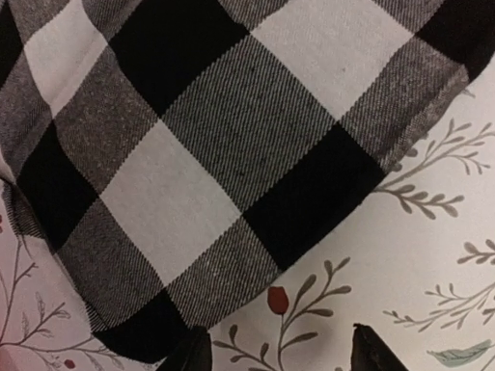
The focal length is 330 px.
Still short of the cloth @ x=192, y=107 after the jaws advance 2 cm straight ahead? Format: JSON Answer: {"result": true}
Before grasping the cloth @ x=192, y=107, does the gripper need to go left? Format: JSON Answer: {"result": true}
